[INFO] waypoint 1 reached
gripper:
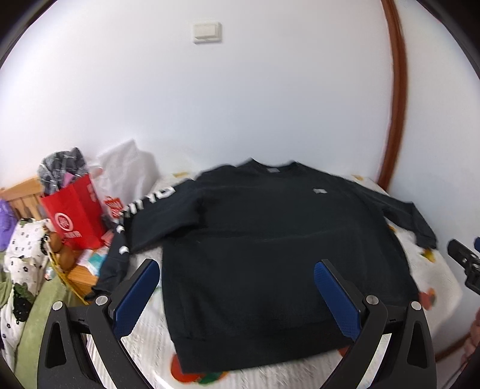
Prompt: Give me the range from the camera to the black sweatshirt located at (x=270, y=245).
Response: The distance between the lens and the black sweatshirt located at (x=270, y=245) is 341 mm.

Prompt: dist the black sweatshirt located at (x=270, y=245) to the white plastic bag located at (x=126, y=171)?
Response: Between the black sweatshirt located at (x=270, y=245) and the white plastic bag located at (x=126, y=171), the distance is 500 mm.

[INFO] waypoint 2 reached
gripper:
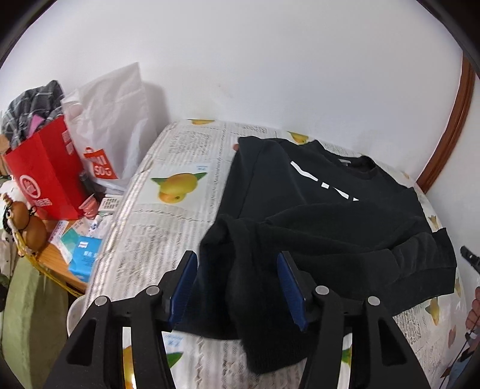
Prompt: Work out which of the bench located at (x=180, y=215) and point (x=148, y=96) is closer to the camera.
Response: Comparing the bench located at (x=180, y=215) with point (x=148, y=96), the nearer to the camera is the bench located at (x=180, y=215).

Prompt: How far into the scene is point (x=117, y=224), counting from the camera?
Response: As far as I can tell, point (x=117, y=224) is 205 mm from the camera.

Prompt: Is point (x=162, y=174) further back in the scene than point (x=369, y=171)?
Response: no

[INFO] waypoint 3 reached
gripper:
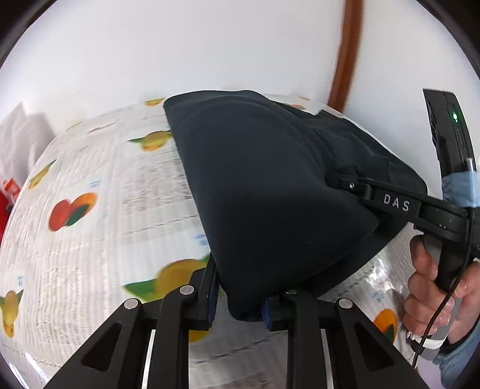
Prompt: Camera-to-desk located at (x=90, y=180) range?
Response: Seen from the camera, the desk located at (x=90, y=180) lies at a depth of 200 mm.

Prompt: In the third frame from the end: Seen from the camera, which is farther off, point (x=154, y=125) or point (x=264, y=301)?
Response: Given point (x=154, y=125) and point (x=264, y=301), the farther one from the lens is point (x=154, y=125).

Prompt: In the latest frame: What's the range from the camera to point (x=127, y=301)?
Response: Point (x=127, y=301) has a depth from the camera of 64 mm.

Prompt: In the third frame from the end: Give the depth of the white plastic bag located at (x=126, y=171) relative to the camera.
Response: In camera coordinates, the white plastic bag located at (x=126, y=171) has a depth of 526 mm.

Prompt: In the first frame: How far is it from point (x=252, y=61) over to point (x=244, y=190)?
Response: The distance separating point (x=252, y=61) and point (x=244, y=190) is roughly 422 mm.

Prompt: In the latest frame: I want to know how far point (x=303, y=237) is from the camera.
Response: Point (x=303, y=237) sits 94 mm from the camera.

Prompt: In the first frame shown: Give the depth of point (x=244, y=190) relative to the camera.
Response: The camera sees point (x=244, y=190) at a depth of 510 mm.

